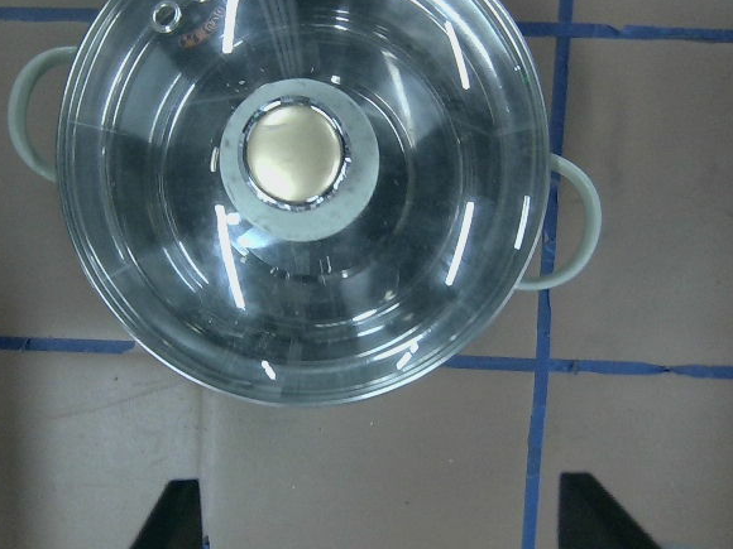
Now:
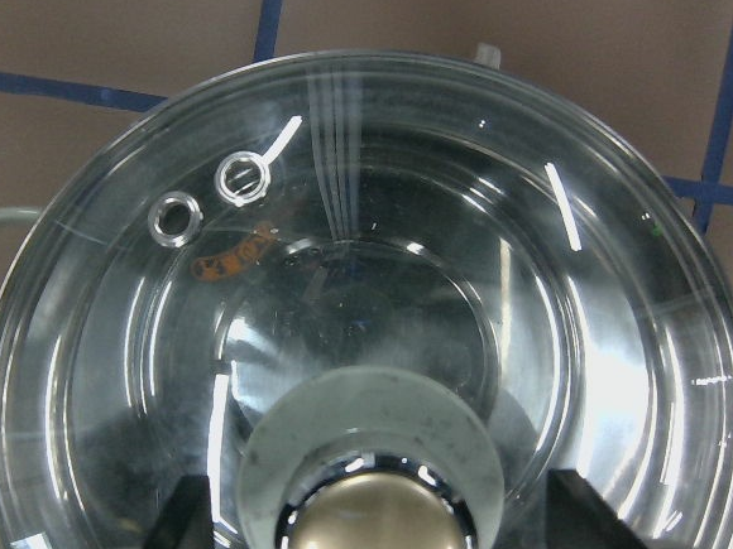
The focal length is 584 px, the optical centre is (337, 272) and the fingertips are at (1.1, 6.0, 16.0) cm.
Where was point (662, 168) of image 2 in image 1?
[525, 15]
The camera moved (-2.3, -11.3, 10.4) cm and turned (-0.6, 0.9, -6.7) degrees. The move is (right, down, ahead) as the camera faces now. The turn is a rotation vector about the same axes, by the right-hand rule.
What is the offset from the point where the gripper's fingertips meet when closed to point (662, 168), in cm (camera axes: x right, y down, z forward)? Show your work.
Match in image 1: (525, 15)
Lens distortion: small
With the camera's turn undone = (525, 15) rotated by (0.6, -0.9, 6.7) degrees = (545, 32)
Parallax in y = 32 − 168 = -136 px
Pixels from centre = 32 − 272 = -240 px
Depth = (focal length × move down − pixels from centre × move ahead) / parallax = (584 × (-11.3) − (-240) × 10.4) / (-136) = (-6599.2 − (-2496)) / (-136) = -4103.2 / (-136) = 30.2 cm
Right of the camera = (x − centre x) × depth / focal length = (662 − 337) × 30.2 / 584 = 16.8 cm
Down from the camera = (y − centre y) × depth / focal length = (168 − 272) × 30.2 / 584 = -5.4 cm
From the fingertips = (right, down, depth) − fingertips = (16.8, -5.4, 30.2) − (1.1, 6.0, 16.0) = (15.7, -11.4, 14.2) cm
If I closed now, would that point be between the fingertips? no
